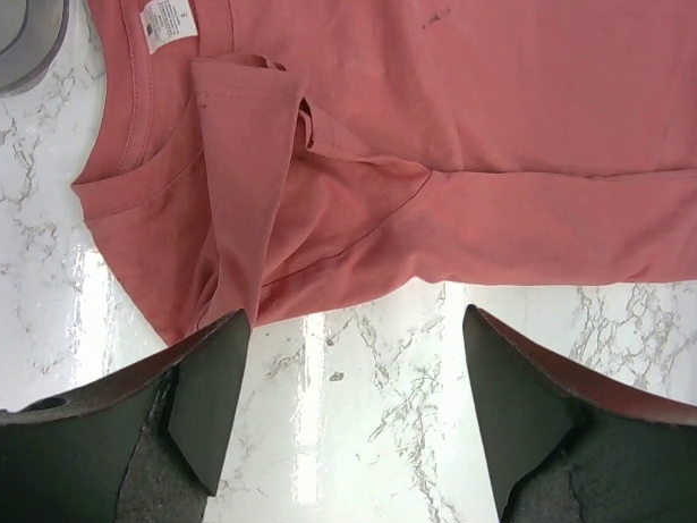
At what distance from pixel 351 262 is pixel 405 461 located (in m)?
0.16

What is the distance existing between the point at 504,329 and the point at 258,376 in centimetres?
20.9

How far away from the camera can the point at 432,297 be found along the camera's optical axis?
341 millimetres

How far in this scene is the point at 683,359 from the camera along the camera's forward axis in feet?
1.48

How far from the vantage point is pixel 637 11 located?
1.357 feet

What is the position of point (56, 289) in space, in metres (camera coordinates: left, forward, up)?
(0.165, 0.252, -0.016)

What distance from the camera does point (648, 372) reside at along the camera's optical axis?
1.418 feet

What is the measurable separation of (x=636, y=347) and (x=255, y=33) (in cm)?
43.5

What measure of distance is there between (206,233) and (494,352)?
20.7 cm

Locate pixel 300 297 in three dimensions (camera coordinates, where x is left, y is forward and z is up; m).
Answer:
(0.031, 0.288, -0.023)

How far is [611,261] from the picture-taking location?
0.40 meters

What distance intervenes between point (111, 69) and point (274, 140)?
0.10 metres

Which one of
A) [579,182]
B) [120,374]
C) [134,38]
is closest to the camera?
[120,374]

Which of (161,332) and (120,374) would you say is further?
(161,332)

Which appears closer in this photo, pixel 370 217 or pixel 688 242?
pixel 370 217

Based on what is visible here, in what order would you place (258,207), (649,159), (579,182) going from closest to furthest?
1. (258,207)
2. (579,182)
3. (649,159)

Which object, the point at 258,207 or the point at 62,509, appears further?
the point at 258,207

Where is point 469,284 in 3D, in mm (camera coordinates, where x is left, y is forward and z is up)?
(-97, 353, -18)

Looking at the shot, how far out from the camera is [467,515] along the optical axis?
0.36 meters

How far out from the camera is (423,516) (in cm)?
34.2

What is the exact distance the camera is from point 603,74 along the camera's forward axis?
399 mm

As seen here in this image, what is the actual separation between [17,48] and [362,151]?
7.22 inches

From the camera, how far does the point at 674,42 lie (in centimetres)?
43.4
